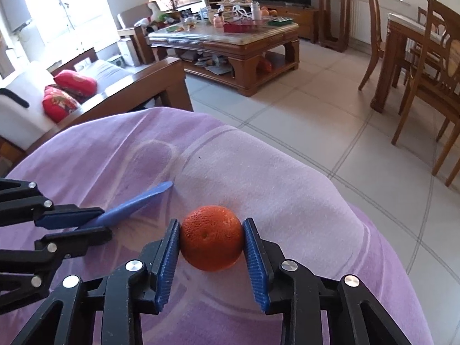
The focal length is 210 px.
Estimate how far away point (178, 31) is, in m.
1.668
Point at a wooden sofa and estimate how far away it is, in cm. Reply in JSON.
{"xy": [124, 89], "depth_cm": 73.1}
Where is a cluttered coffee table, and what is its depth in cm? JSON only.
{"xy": [234, 37], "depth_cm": 123.6}
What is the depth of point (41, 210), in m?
0.130
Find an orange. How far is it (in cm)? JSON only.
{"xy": [211, 237], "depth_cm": 10.6}
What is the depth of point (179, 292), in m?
0.115
